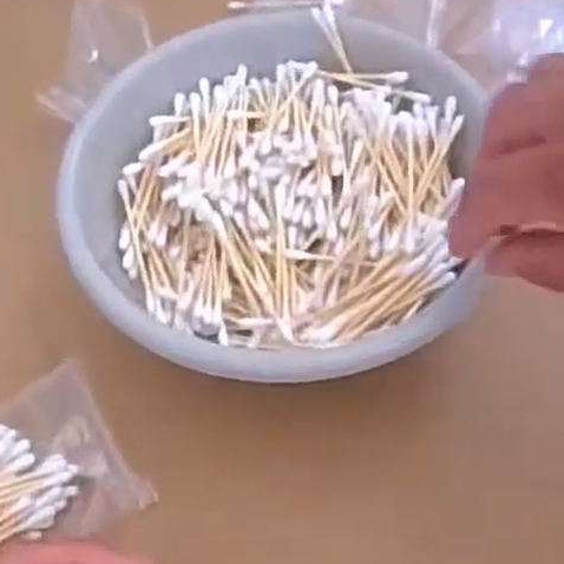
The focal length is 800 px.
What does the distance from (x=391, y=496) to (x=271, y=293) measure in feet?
0.359

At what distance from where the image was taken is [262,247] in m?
0.363

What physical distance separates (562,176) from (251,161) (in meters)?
0.162

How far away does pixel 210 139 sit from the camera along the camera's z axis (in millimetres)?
383

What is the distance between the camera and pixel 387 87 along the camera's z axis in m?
0.382

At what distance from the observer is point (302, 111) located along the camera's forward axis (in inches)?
15.00

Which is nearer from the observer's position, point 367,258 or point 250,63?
point 367,258

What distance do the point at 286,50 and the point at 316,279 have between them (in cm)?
12.3

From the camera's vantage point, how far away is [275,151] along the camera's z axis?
36.7cm

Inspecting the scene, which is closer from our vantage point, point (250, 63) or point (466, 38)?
point (250, 63)

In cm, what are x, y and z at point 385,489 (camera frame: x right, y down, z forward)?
(4.8, 9.6, 36.6)

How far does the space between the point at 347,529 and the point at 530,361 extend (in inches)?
4.50

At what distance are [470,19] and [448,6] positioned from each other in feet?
0.054

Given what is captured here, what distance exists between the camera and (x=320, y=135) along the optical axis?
0.372 meters

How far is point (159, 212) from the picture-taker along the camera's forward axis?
0.379 metres

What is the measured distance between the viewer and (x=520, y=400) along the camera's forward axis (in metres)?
0.359

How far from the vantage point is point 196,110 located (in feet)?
1.286

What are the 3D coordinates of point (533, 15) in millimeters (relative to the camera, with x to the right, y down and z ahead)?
(145, -153, 459)

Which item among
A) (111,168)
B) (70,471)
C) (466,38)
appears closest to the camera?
(70,471)

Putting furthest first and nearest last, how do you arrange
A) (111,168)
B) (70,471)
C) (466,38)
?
(466,38) > (111,168) > (70,471)

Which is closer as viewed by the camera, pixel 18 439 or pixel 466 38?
pixel 18 439

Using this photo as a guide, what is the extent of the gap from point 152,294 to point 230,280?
0.035m

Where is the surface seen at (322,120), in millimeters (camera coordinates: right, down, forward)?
(19, -75, 378)
